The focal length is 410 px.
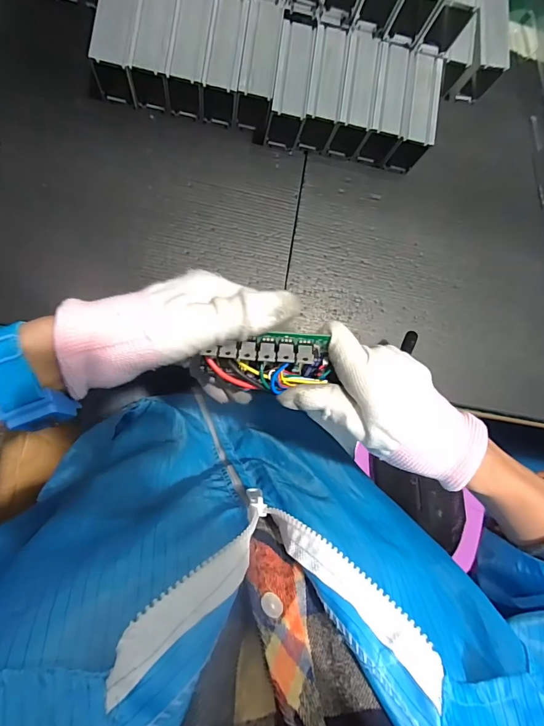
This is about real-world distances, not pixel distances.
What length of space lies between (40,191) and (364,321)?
0.321 metres

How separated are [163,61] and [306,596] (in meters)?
0.403

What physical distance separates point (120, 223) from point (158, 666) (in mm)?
339

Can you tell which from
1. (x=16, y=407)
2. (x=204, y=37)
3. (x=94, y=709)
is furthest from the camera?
(x=204, y=37)

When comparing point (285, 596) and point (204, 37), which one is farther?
point (204, 37)

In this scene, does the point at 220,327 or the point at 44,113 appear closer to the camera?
the point at 220,327

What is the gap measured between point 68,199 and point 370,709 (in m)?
0.413

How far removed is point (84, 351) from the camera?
19.7 cm

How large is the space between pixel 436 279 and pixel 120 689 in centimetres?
40.7

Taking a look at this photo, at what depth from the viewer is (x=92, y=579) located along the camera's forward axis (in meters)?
0.177

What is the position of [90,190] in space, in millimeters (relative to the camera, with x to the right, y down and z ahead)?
(-164, -156, 367)

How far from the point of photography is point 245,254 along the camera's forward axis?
1.277 ft

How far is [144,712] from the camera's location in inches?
5.26

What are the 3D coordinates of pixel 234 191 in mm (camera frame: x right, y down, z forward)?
(-36, -165, 391)

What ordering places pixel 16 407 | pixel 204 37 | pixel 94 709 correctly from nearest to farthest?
pixel 94 709
pixel 16 407
pixel 204 37

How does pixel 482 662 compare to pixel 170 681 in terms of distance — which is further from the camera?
pixel 482 662

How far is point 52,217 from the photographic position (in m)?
0.361

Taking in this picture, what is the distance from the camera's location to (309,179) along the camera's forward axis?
40.5 centimetres

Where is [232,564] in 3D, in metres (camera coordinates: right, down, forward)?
(-0.017, 0.089, 0.179)

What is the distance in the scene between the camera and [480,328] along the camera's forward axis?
1.383ft

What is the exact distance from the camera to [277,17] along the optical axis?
354mm

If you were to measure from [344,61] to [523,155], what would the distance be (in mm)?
226

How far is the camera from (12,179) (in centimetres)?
35.9
